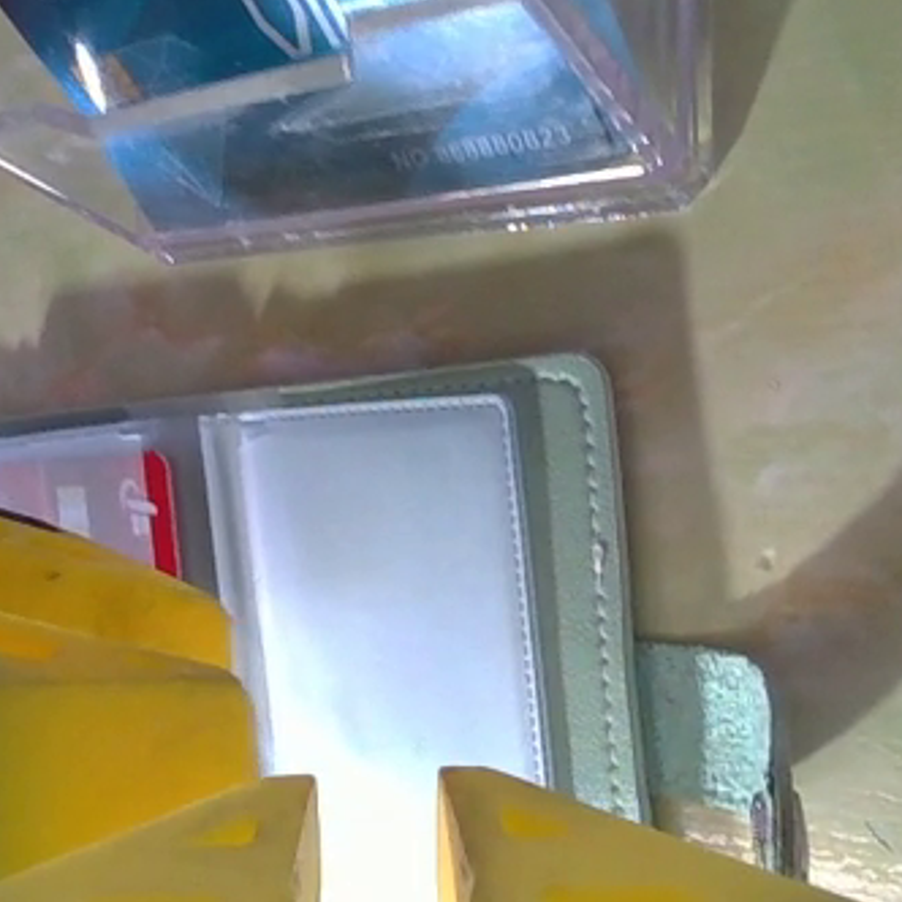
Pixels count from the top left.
In the image, is the red card near (93, 503) down or up with respect to the blue card near (297, 1)? down
Would the holder near (569, 571) be too far away for the gripper fingertips to reach if they can move at most 1.3 inches in a straight line? yes
Is the red card near (93, 503) sitting left or right of the holder near (569, 571) in the photo? left
